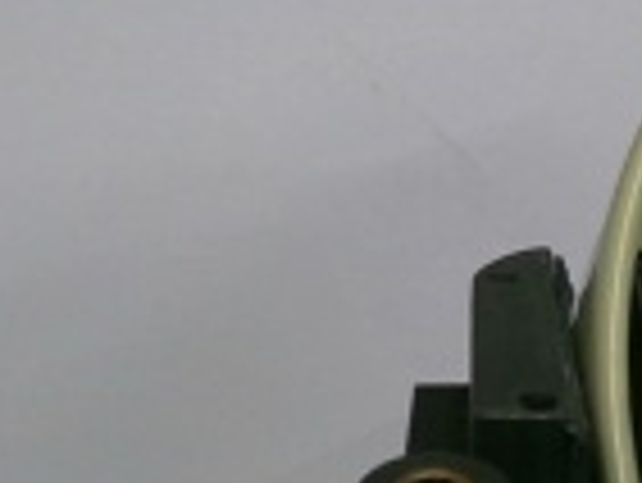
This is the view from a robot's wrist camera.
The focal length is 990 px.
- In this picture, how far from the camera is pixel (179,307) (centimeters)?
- 26.5 centimeters.
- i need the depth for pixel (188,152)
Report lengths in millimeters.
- 300 millimeters.
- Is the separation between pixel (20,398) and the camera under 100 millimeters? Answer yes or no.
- No.
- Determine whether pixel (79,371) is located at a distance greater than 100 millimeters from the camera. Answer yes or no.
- Yes.
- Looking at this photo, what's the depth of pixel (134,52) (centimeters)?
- 32.5 centimeters.
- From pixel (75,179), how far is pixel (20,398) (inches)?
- 2.7 inches.
